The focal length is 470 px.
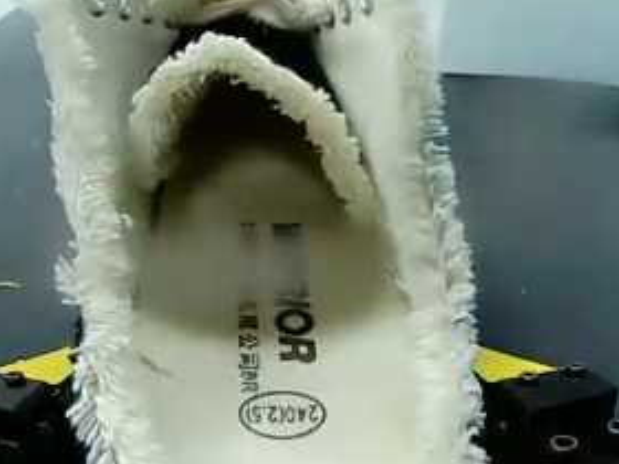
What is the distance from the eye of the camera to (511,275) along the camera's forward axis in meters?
0.16

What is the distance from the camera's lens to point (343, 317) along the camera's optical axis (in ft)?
0.36

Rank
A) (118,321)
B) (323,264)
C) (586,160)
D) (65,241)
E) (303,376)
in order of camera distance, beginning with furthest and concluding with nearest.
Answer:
(586,160) → (65,241) → (323,264) → (303,376) → (118,321)

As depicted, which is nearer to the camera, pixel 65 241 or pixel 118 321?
pixel 118 321

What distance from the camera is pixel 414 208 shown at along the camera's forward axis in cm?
8.9

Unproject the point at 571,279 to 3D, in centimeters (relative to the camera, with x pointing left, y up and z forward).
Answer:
(-10.2, -2.1, 16.1)

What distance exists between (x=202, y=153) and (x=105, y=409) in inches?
3.84

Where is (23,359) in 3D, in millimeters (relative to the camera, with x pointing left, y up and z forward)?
(82, -39, 114)

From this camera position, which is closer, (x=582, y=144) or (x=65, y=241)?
(x=65, y=241)

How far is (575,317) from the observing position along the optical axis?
0.15 m

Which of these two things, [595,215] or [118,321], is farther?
[595,215]

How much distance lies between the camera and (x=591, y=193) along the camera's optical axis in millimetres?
208

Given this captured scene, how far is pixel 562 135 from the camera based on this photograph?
25.1 cm

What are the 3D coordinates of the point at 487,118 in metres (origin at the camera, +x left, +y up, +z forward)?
(-0.106, 0.065, 0.257)

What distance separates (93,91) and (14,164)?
0.13 metres

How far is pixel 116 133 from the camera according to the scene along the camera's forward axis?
0.306ft

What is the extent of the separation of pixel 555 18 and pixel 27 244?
1.173 feet

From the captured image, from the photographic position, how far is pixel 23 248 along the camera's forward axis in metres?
0.15

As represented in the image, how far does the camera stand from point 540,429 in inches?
2.67

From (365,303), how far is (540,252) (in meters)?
0.10

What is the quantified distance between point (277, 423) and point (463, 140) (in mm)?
190

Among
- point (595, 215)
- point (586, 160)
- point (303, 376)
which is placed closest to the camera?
point (303, 376)

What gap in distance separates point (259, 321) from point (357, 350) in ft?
0.08
